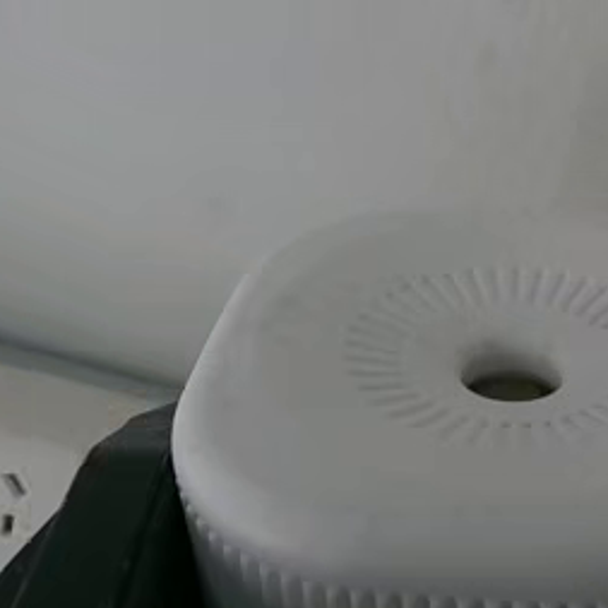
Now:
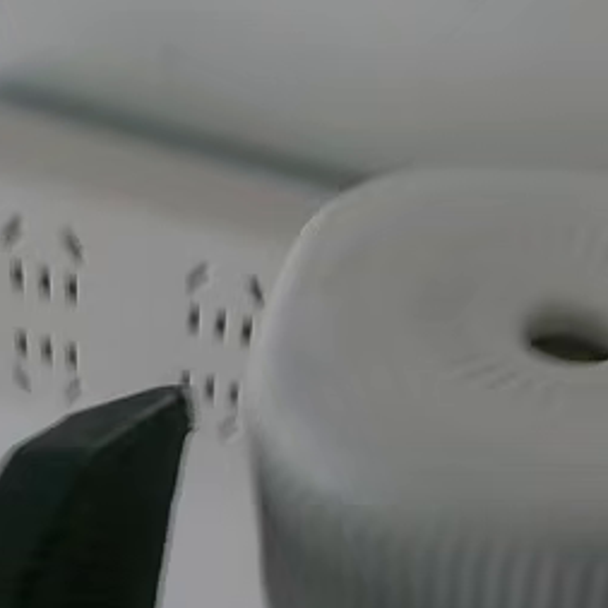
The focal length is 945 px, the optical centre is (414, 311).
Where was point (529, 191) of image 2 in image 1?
moved
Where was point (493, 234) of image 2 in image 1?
moved
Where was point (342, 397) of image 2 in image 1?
moved
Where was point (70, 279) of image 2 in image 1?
out of view
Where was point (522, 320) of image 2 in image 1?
moved
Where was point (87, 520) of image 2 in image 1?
on the gripper
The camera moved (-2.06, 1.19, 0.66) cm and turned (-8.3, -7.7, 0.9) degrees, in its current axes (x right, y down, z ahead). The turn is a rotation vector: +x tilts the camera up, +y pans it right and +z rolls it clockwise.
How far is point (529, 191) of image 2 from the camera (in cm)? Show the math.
Match in image 1: it moved, so can't triangulate
Depth: about 9.7 cm
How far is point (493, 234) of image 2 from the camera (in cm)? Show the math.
Match in image 1: it moved, so can't triangulate
Depth: about 9.2 cm
